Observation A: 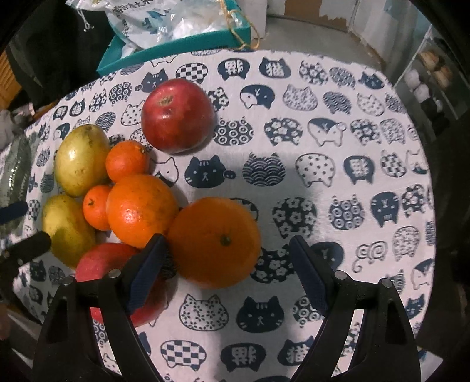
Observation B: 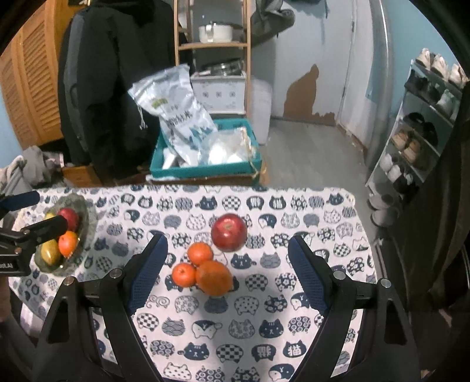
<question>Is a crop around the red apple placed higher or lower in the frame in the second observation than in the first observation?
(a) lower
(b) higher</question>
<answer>(a)</answer>
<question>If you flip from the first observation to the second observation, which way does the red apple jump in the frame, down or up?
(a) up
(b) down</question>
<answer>(b)</answer>
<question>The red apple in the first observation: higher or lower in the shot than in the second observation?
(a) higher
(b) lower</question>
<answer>(a)</answer>
